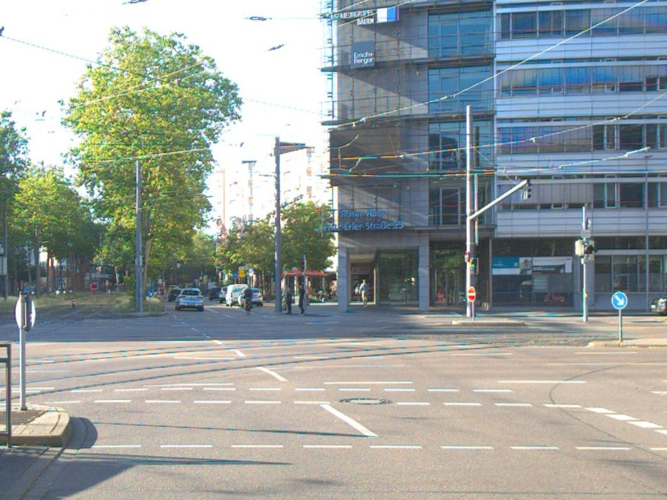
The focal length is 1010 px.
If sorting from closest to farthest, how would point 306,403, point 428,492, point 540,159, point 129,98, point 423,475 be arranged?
point 428,492 < point 423,475 < point 306,403 < point 540,159 < point 129,98

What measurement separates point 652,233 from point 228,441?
54963 millimetres

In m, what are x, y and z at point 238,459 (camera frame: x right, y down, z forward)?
(-0.86, 1.82, 9.14)

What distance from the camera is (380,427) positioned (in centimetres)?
1156

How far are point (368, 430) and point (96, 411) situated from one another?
11.9 ft

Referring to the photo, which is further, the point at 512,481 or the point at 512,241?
the point at 512,241

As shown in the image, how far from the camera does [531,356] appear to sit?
74.6 ft

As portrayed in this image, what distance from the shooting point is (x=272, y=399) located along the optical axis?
1427 centimetres

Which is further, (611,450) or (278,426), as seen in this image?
(278,426)

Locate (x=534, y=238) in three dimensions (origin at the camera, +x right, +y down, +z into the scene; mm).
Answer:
(12305, -657, 63715)

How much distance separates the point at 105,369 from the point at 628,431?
436 inches

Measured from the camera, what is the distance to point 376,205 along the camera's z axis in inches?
2545

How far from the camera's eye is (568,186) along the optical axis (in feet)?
202

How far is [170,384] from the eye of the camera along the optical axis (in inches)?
645

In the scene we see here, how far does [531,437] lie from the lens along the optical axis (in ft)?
36.0

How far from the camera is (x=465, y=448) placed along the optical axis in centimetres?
1017

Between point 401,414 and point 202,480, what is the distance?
516 cm

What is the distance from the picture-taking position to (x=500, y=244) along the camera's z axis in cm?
6413

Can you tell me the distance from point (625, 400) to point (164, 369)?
8941mm

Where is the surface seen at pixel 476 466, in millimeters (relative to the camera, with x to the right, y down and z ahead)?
(1259, 1825, 9043)

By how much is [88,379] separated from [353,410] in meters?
6.53

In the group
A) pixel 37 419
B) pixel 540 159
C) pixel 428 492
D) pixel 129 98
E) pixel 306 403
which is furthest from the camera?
pixel 129 98

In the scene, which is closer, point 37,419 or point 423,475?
point 423,475
